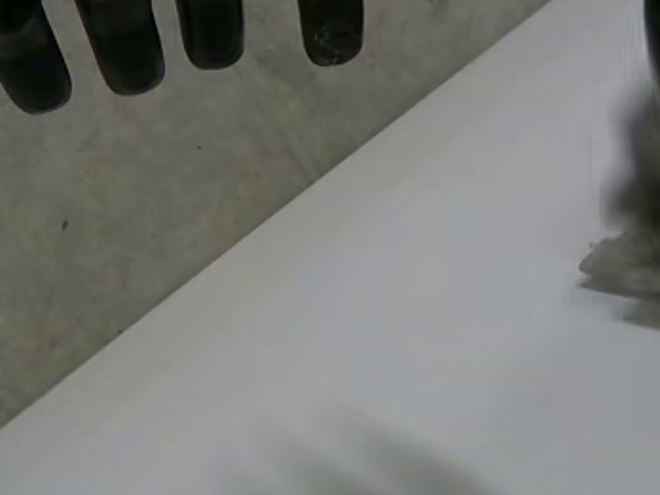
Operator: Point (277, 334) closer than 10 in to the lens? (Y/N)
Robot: N
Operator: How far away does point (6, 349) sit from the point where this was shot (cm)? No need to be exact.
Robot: 60
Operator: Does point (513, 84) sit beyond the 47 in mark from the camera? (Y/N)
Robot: N
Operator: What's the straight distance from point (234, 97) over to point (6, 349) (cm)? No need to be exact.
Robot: 29
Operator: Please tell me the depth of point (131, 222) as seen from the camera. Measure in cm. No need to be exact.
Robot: 64
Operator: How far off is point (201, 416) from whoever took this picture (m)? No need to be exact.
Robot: 0.45
